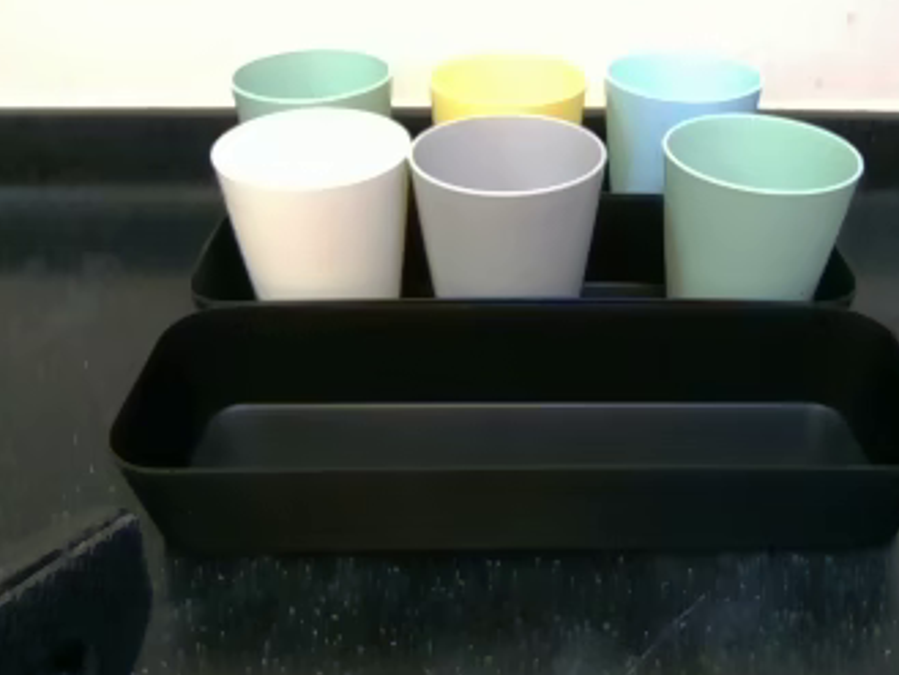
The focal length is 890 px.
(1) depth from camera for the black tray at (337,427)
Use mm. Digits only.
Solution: 332
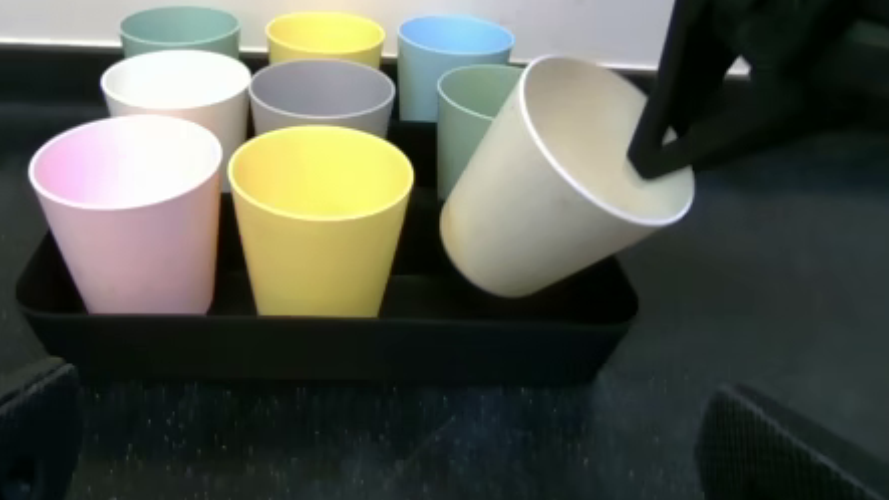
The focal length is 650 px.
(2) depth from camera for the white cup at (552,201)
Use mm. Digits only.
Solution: 226
